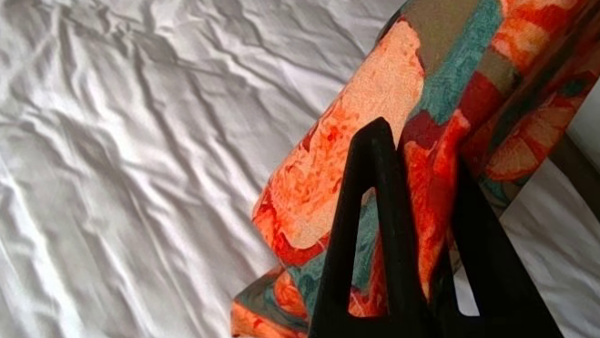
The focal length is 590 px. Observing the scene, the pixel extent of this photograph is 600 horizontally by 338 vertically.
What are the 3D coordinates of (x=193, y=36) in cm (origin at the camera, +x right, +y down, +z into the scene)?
(-14.0, -17.5, 78.6)

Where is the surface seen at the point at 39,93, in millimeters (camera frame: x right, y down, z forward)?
(-293, -86, 681)

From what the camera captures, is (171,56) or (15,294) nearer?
(15,294)

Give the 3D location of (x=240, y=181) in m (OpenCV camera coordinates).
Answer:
(-0.067, 0.014, 0.682)

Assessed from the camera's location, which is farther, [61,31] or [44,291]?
[61,31]

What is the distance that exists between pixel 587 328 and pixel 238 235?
43.1 cm

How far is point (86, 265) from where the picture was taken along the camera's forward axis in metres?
0.59

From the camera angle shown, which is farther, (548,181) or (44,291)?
(548,181)

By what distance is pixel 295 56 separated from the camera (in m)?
0.81

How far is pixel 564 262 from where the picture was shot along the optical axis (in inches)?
28.37

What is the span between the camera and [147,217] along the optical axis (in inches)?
24.90

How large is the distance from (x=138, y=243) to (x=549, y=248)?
49.6 cm

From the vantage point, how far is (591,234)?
2.501 ft

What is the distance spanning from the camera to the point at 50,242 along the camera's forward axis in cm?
59.3

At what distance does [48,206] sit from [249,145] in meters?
0.23

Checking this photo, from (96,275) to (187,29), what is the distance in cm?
35.6

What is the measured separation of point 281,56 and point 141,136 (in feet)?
0.75

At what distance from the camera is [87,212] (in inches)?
24.34

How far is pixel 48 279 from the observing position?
1.885ft

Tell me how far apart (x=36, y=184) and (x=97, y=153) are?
0.07 m

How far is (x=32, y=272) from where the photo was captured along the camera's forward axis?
0.57 meters
